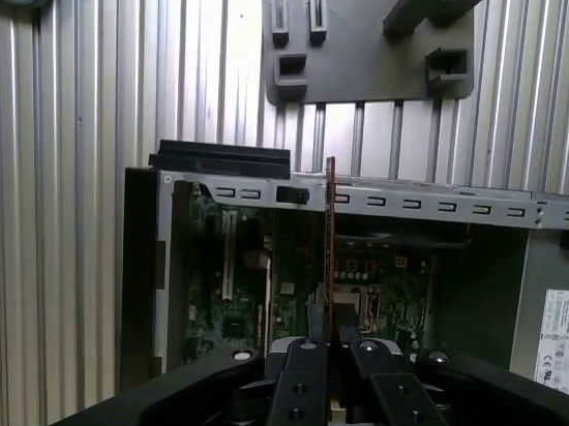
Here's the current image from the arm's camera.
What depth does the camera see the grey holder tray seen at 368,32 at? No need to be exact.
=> around 39 centimetres
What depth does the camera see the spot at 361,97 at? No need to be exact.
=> around 40 centimetres
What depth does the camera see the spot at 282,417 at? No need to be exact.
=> around 8 centimetres
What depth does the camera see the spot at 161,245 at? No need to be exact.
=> around 26 centimetres
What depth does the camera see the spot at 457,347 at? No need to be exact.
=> around 36 centimetres
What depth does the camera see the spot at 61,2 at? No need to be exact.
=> around 39 centimetres
